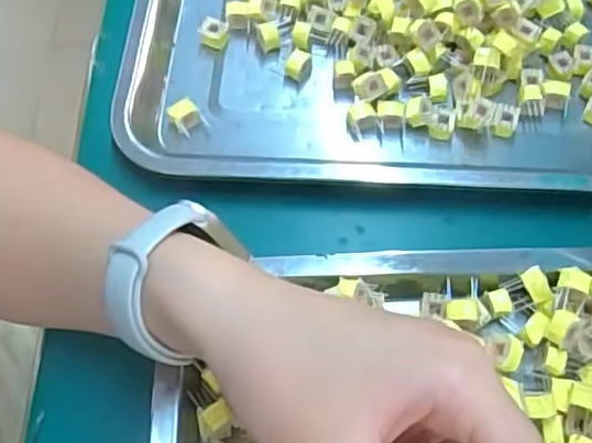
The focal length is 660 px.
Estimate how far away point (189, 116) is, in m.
0.384
